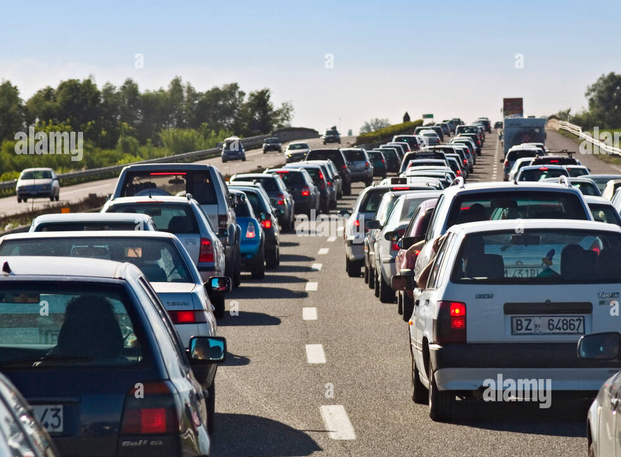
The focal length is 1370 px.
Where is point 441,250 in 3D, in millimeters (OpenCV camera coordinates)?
(1043, 171, 10891)

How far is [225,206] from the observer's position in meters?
20.1

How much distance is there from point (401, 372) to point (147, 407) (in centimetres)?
708

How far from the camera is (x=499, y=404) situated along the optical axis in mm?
10736

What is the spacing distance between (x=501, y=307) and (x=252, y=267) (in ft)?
47.3

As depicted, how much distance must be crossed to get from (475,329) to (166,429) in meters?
4.37

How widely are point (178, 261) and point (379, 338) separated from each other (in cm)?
464

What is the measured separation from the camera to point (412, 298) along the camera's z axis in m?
16.7

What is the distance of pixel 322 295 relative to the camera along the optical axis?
20843mm

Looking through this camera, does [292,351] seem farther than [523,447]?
Yes

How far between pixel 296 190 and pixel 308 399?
30.7 m

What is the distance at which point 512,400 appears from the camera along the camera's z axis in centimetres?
1006

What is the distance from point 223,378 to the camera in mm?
12386

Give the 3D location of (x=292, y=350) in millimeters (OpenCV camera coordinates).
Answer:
(-188, 1270, 14255)

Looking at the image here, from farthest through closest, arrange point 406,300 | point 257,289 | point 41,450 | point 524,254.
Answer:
point 257,289, point 406,300, point 524,254, point 41,450

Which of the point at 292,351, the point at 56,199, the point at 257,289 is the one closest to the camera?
the point at 292,351

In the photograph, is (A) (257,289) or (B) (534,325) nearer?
(B) (534,325)

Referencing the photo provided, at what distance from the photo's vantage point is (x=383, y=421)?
9.93m

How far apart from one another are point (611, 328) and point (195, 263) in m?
7.32

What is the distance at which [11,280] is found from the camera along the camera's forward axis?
570cm

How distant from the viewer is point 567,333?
9.70 meters

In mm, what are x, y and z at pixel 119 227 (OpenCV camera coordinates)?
(-1829, -12, 13187)
